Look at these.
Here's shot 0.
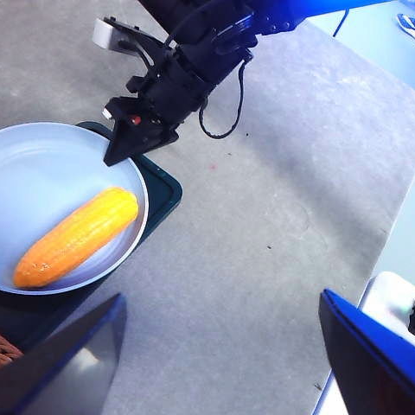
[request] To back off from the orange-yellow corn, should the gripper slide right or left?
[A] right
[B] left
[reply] A
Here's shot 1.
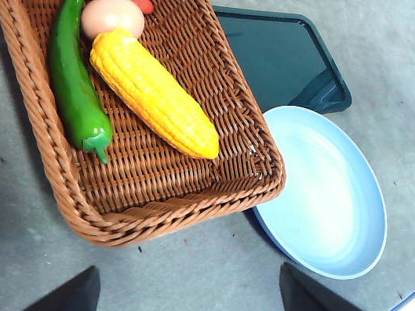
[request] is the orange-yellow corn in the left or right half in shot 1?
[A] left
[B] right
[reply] A
